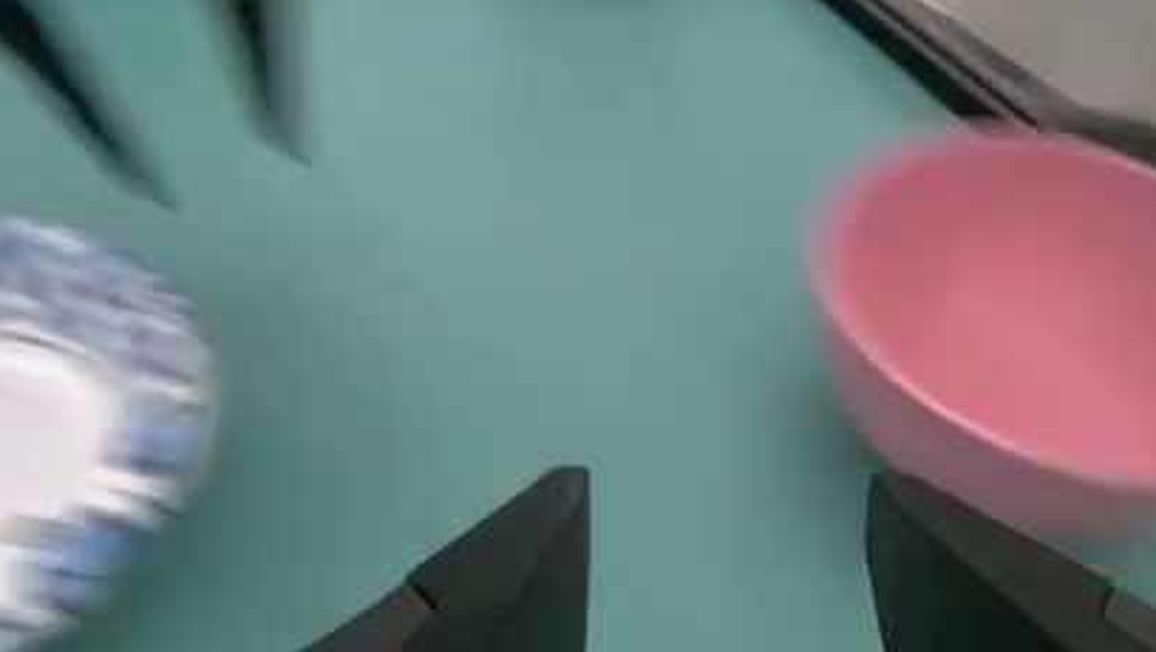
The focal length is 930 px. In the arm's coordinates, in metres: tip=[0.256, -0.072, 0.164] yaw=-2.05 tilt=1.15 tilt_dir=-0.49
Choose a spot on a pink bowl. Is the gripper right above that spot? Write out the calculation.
Pink bowl: pixel (1055, 364)
Where the gripper would land: below the picture
Gap right in the picture ≈ 0.141 m
Gap up in the picture ≈ 0.173 m
Picture right, in the arm's axes = (cos(yaw), sin(yaw)) = (cos(-2.05), sin(-2.05)) = (-0.461, -0.887)
Picture up, in the arm's axes = (-sin(yaw), cos(yaw)) = (0.887, -0.461)
Move = gap right × picture right + gap up × picture up = 0.141 × (-0.461, -0.887) + 0.173 × (0.887, -0.461) = (0.088, -0.205) m
New position = tip + move = (0.256, -0.072) + (0.088, -0.205) = (0.344, -0.277) m
Distance to move = √(0.088² + (-0.205)²) = 0.223 m
Lined up (within 0.02 m)? 0.223 ≥ 0.02, so no
